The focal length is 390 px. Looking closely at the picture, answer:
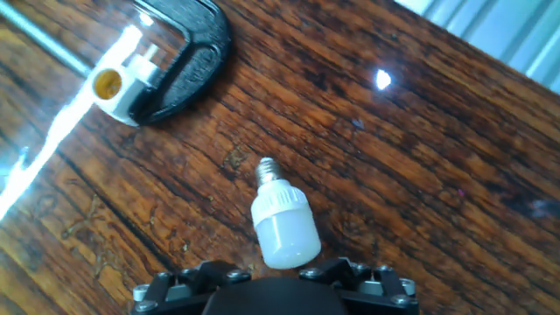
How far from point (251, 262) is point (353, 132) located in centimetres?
14.9

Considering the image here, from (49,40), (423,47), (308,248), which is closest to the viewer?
(308,248)

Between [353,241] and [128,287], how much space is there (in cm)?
21.1

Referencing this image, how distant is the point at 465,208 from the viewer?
338mm

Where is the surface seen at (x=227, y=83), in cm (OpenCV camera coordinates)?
(-5.4, -6.8, 38.4)

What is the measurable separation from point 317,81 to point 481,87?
14.5 cm

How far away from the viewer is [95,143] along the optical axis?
39.2 centimetres

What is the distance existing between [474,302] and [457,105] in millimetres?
167

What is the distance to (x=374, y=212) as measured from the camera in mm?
348

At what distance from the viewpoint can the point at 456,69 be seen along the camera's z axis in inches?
14.07

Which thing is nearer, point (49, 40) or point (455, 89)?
point (455, 89)

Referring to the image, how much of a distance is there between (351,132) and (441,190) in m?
0.092

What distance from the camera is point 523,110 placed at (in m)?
0.345

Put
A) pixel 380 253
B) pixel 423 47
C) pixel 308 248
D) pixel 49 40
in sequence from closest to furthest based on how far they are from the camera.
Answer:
pixel 308 248 < pixel 380 253 < pixel 423 47 < pixel 49 40

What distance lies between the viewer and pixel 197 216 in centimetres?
36.8

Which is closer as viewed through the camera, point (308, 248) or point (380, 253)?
point (308, 248)

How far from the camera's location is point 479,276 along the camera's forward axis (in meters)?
0.329

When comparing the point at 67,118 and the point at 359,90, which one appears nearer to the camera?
the point at 359,90

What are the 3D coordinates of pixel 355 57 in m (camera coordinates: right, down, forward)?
(0.068, -0.090, 0.371)

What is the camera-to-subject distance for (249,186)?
366 mm

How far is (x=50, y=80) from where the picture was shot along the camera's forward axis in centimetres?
40.8

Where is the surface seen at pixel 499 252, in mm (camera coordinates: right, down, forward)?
(179, 82, 330)

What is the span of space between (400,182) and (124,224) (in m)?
0.258
